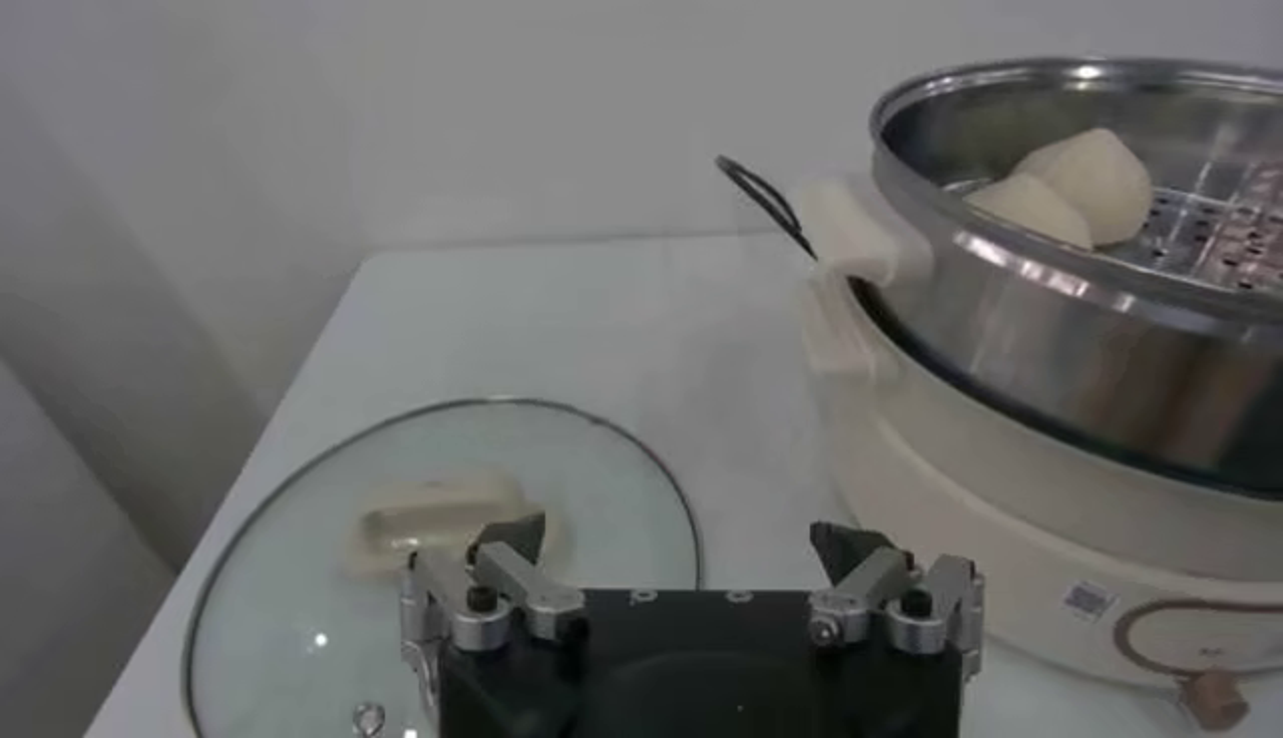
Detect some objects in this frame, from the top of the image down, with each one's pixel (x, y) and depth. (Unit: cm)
white steamed bun: [1093, 171], 34.6 cm
black cable: [766, 197], 65.0 cm
white steamed bun: [1021, 199], 30.6 cm
metal steamer pot: [1161, 351], 21.4 cm
white electric cooker: [1099, 432], 24.2 cm
glass pot lid: [287, 636], 34.0 cm

